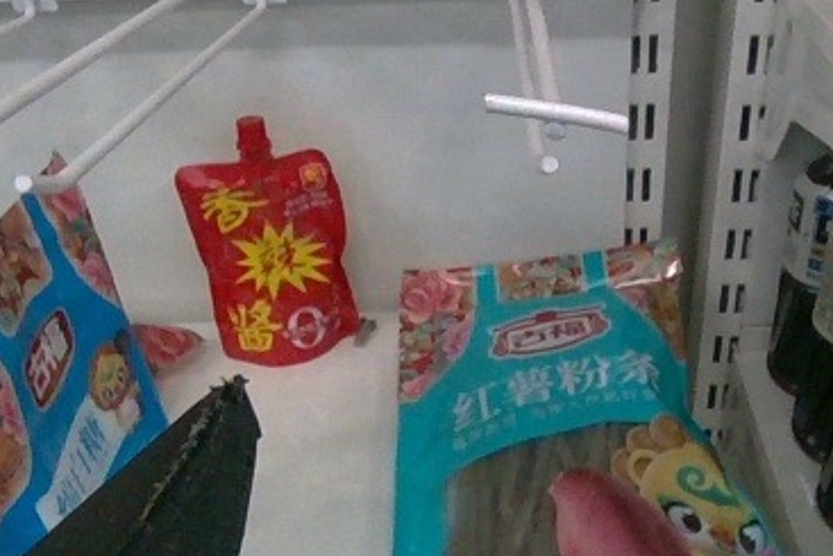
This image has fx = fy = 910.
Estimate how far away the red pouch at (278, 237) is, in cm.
57.8
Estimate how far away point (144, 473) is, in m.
0.082
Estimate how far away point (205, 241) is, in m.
0.577
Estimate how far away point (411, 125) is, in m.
0.605
